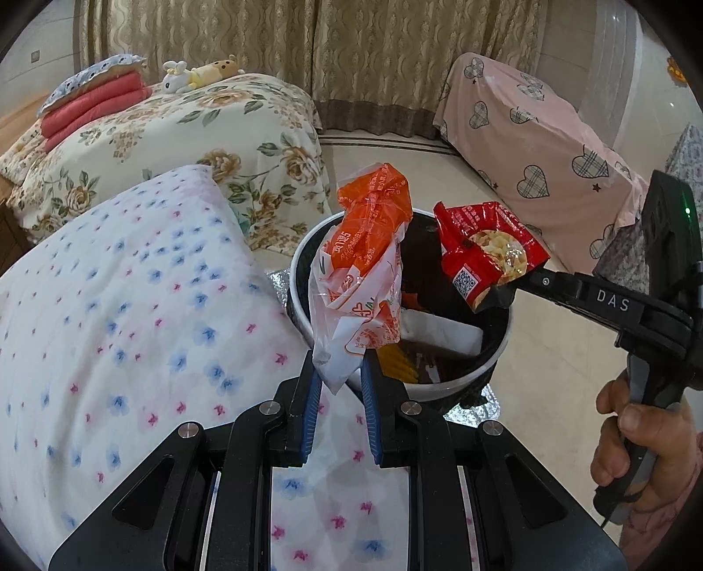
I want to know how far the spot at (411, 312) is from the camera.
22.2 centimeters
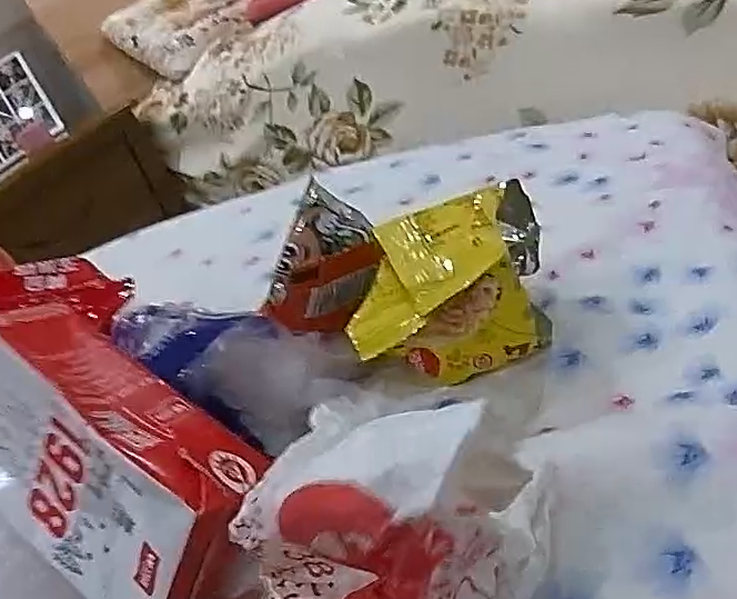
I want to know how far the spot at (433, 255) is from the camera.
18.4 centimeters
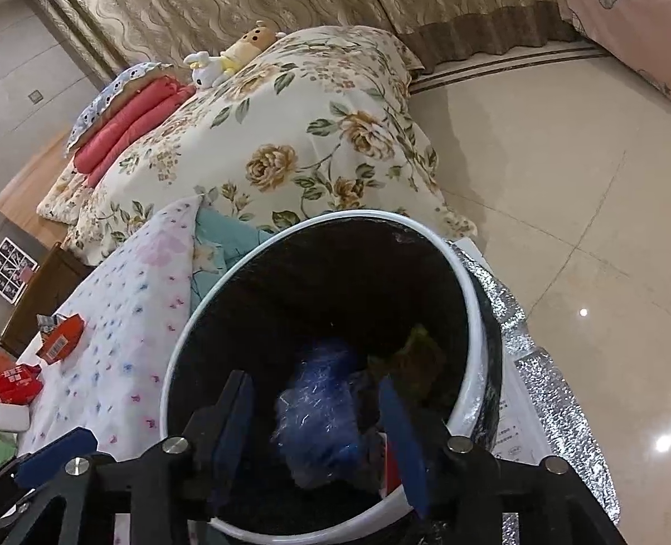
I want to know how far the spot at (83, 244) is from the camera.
119.3 centimeters
